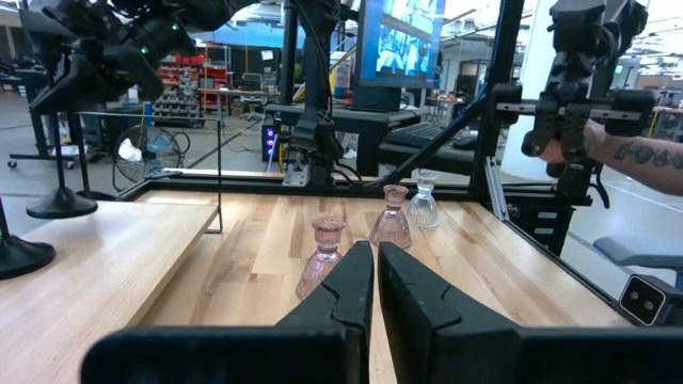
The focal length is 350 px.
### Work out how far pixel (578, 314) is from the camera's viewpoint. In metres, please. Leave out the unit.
0.421

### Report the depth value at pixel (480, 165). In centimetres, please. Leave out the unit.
79.4

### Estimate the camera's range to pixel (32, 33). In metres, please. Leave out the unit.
0.361

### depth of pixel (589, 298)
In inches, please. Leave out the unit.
18.0

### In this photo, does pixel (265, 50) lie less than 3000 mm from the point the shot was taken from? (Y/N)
N

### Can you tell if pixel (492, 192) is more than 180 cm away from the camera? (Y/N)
N

